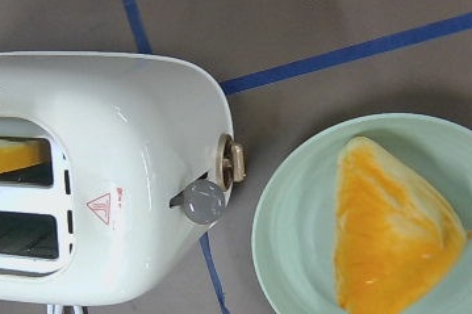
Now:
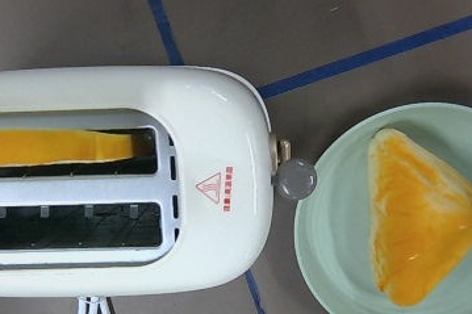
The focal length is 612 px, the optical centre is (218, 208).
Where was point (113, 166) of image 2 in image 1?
[14, 174]
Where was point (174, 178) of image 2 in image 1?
[68, 192]
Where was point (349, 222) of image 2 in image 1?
[318, 231]
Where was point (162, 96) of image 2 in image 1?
[54, 109]
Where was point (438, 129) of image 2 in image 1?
[420, 141]
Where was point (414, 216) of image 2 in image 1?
[375, 238]
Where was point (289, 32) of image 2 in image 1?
[261, 22]
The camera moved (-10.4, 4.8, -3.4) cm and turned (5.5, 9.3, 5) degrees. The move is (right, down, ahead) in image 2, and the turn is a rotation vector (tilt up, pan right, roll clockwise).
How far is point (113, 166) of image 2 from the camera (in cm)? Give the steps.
Match in image 1: (14, 174)
Lens distortion: small
Without the rotation = (14, 174) rotated by (-5.5, -9.3, -5) degrees = (-104, 256)
Shift in x = -104 - 113 = -217 px
Pixels from centre = -104 - 218 = -322 px
Depth = (focal length × move right - pixels from centre × move ahead) / shift = (612 × (-10.4) - (-322) × (-3.4)) / (-217) = (-6364.8 - 1094.8) / (-217) = -7459.6 / (-217) = 34.4 cm
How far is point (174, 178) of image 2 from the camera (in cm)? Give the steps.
Match in image 1: (68, 192)
Lens distortion: small
Without the rotation = (68, 192) rotated by (-5.5, -9.3, -5) degrees = (-42, 270)
Shift in x = -42 - 174 = -216 px
Pixels from centre = -42 - 218 = -260 px
Depth = (focal length × move right - pixels from centre × move ahead) / shift = (612 × (-10.4) - (-260) × (-3.4)) / (-216) = (-6364.8 - 884) / (-216) = -7248.8 / (-216) = 33.6 cm
